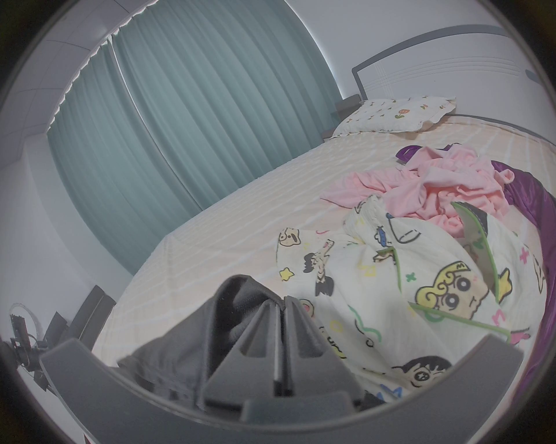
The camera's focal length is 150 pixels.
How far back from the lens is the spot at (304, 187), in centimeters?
47.6 centimeters
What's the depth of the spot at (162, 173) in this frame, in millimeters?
1164 millimeters
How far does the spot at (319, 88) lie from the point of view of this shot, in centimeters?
107.9 centimeters
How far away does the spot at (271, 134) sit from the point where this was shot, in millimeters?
1200 millimeters
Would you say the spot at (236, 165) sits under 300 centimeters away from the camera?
yes
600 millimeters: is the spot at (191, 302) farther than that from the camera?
no
